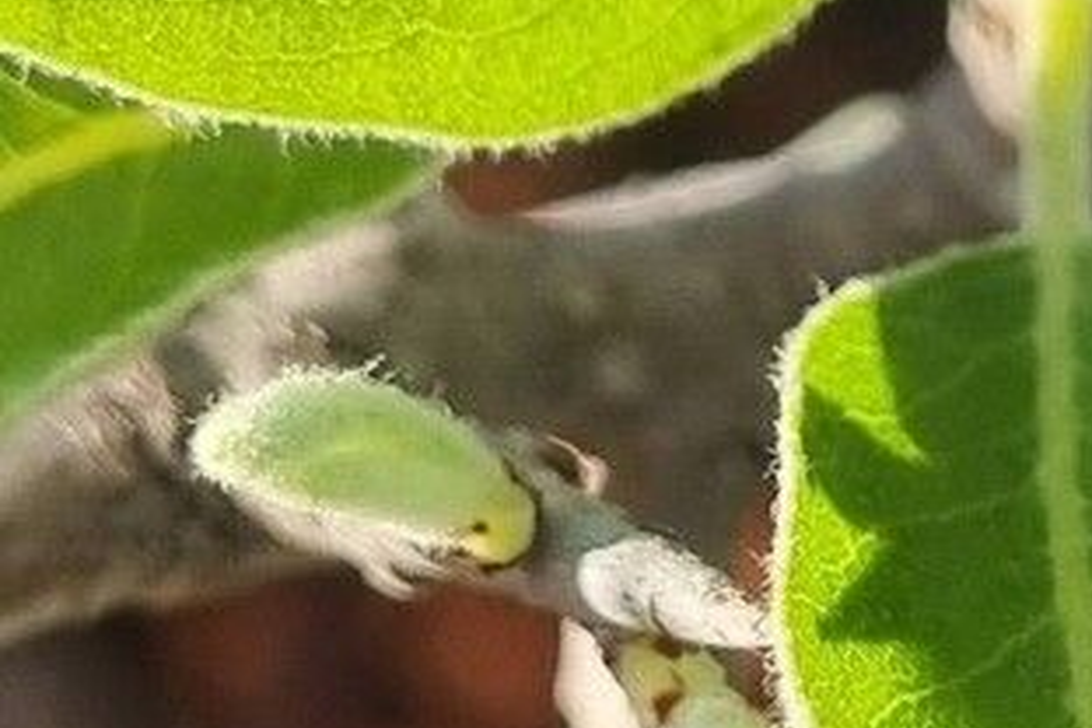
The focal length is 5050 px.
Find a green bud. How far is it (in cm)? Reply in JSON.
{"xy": [365, 467], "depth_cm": 14.7}
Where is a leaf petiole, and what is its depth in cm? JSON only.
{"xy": [1062, 103], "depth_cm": 17.5}
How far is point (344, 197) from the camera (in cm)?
15.6
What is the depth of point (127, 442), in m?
0.168
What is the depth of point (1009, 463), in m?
0.158
